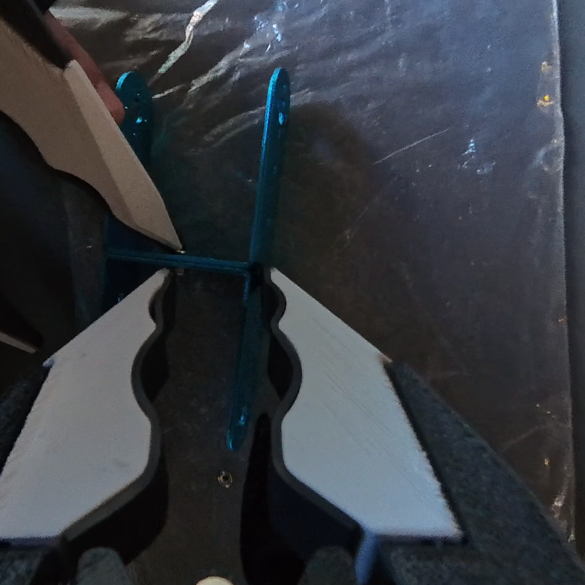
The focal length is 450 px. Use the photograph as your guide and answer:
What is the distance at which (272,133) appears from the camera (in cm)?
14.8

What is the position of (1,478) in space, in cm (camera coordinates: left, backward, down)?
(4.6, -6.2, 2.9)

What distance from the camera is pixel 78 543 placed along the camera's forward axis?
0.057 metres

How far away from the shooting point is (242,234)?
169 millimetres

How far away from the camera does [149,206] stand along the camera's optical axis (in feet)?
0.460

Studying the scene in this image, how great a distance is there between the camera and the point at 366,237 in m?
0.162

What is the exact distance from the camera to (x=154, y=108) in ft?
0.571

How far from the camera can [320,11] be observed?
16.3 centimetres

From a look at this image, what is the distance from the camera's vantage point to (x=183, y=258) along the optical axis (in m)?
0.147

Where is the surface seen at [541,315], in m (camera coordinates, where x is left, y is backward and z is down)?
(-0.074, -0.154, 0.008)

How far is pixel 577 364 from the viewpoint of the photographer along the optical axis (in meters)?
0.152

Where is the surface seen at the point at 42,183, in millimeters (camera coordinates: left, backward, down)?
(110, -183, -48)
